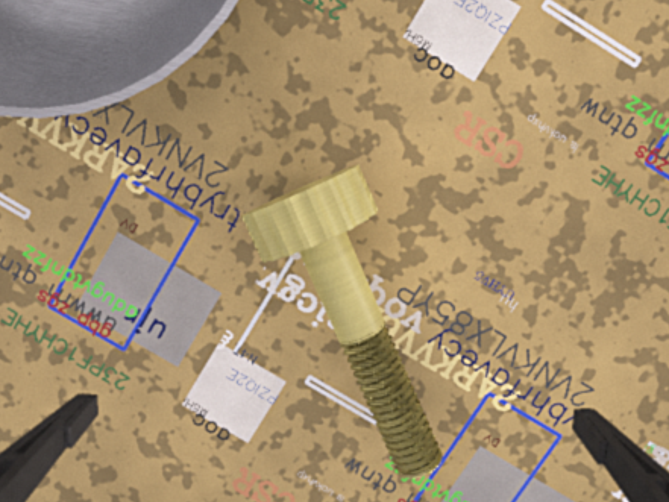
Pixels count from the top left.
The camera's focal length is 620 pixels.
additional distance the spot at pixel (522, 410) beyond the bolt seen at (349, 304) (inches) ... 1.6
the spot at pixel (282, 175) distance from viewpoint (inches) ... 10.1
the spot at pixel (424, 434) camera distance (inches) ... 9.5
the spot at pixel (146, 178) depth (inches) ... 10.1
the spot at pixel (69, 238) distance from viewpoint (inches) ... 10.3
